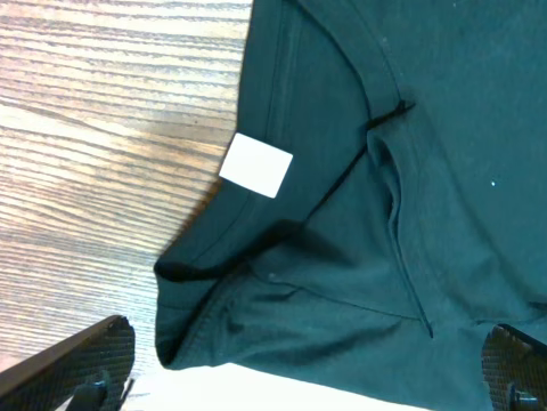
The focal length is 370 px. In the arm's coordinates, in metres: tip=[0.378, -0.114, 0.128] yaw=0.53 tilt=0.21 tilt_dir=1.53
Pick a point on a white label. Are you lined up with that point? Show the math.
White label: pixel (255, 164)
Where the gripper would land: (284, 199)
Error right in the picture ≈ -0.016 m
Error up in the picture ≈ 0.022 m
Picture right, in the arm's axes = (cos(yaw), sin(yaw)) = (cos(0.53), sin(0.53)) = (0.863, 0.506)
Picture up, in the arm's axes = (-sin(yaw), cos(yaw)) = (-0.506, 0.863)
Move = error right × picture right + error up × picture up = -0.016 × (0.863, 0.506) + 0.022 × (-0.506, 0.863) = (-0.025, 0.011) m
Target = tip + move = (0.378, -0.114) + (-0.025, 0.011) = (0.353, -0.103) m
Distance to move = √((-0.025)² + 0.011²) = 0.027 m
Lined up (within 0.02 m)? 0.027 ≥ 0.02, so no
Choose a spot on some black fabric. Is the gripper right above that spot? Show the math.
Black fabric: pixel (467, 215)
Where the gripper would land: (284, 199)
Error right in the picture ≈ 0.118 m
Error up in the picture ≈ -0.011 m
Picture right, in the arm's axes = (cos(yaw), sin(yaw)) = (cos(0.53), sin(0.53)) = (0.863, 0.506)
Picture up, in the arm's axes = (-sin(yaw), cos(yaw)) = (-0.506, 0.863)
Move = error right × picture right + error up × picture up = 0.118 × (0.863, 0.506) + (-0.011) × (-0.506, 0.863) = (0.107, 0.050) m
Target = tip + move = (0.378, -0.114) + (0.107, 0.050) = (0.485, -0.064) m
Distance to move = √(0.107² + 0.050²) = 0.118 m
Lined up (within 0.02 m)? 0.118 ≥ 0.02, so no
